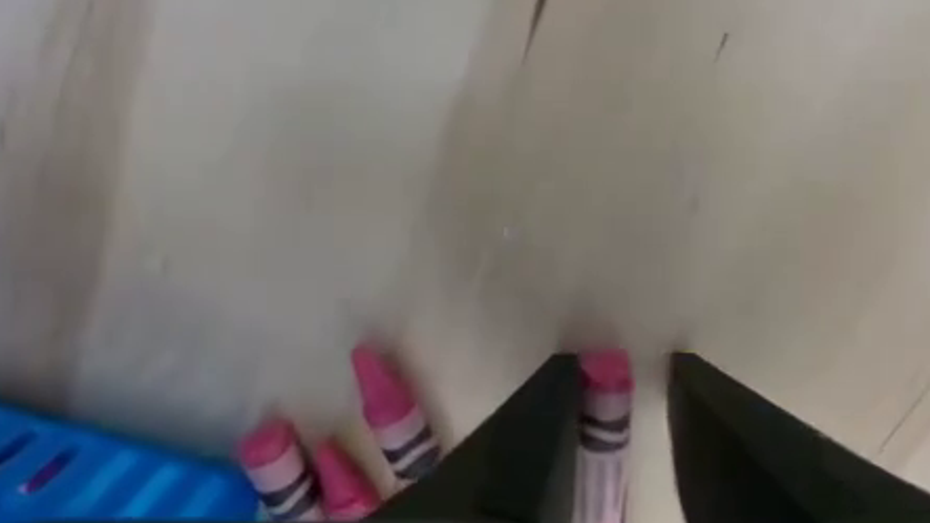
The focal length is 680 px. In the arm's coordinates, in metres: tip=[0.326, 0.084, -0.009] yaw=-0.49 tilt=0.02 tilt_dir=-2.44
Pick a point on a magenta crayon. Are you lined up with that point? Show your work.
Magenta crayon: at (603, 429)
Going straight down, the gripper lands at: (631, 374)
Offset right in the image ≈ -0.005 m
Offset up in the image ≈ -0.008 m
Image right, in the arm's axes = (cos(yaw), sin(yaw)) = (cos(-0.49), sin(-0.49)) = (0.882, -0.471)
Image up, in the arm's axes = (-sin(yaw), cos(yaw)) = (0.471, 0.882)
Move = offset right · image right + offset up · image up = -0.005 · (0.882, -0.471) + (-0.008) · (0.471, 0.882) = (-0.008, -0.005) m
Target = tip + move = (0.326, 0.084) + (-0.008, -0.005) = (0.318, 0.079) m
Length of the move = √((-0.008)² + (-0.005)²) = 0.009 m
Lined up (within 0.02 m)? 0.009 < 0.02, so yes
